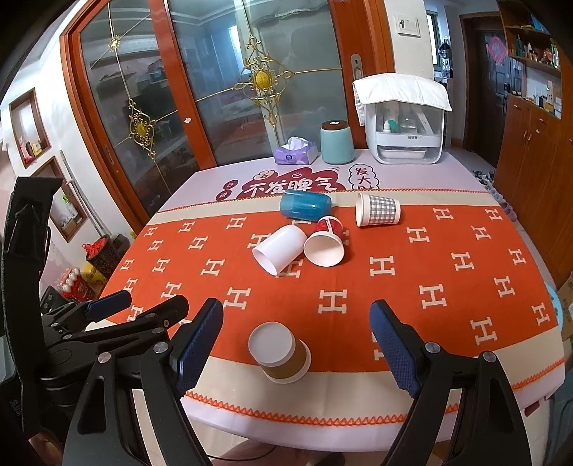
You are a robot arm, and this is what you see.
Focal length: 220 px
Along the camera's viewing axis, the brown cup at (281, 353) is 232 millimeters out.
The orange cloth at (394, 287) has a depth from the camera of 354 millimeters.
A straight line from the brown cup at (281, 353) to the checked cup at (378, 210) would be 333 millimeters long.
